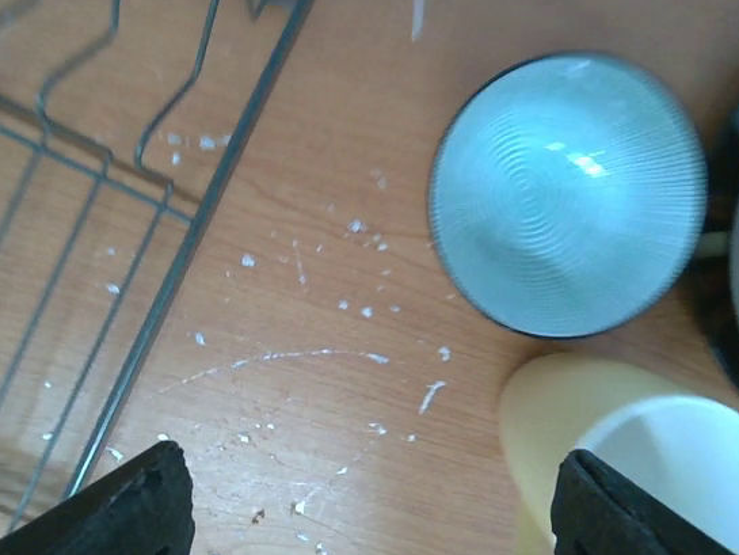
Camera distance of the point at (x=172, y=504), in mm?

85 mm

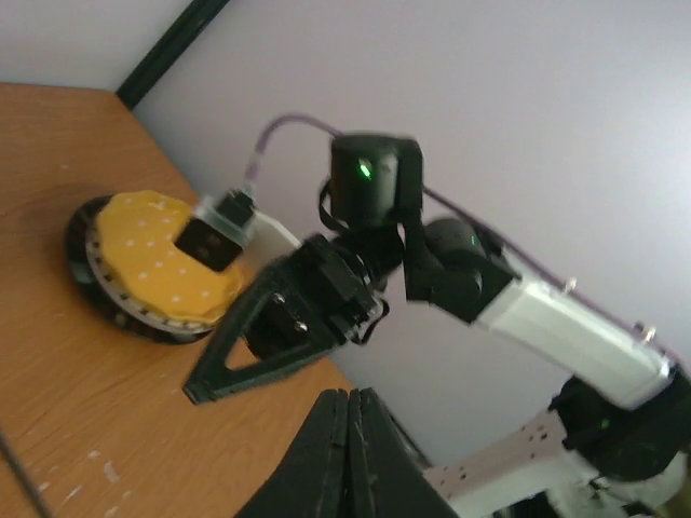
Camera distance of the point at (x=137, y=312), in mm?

455 mm

